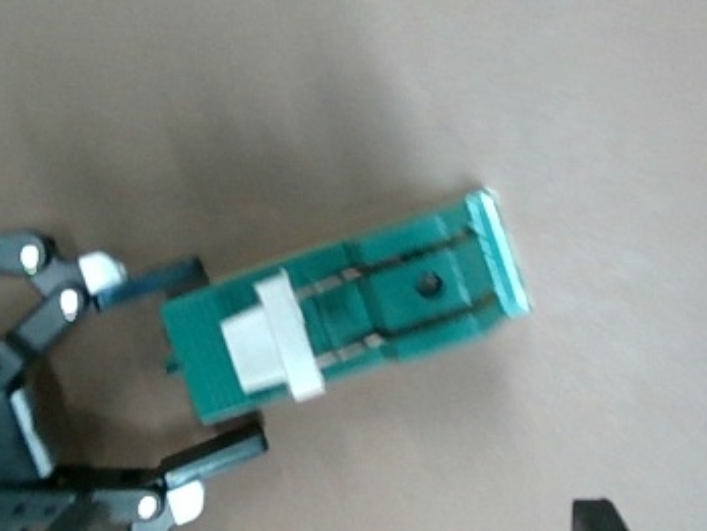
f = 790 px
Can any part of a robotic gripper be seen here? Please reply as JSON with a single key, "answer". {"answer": "yes"}
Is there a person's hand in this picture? No, there isn't a person's hand in view.
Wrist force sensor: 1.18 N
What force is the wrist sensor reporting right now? The wrist sensor is reporting a force of 1.18 N.
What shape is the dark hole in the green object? Round
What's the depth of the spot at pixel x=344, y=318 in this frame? 26.0 cm
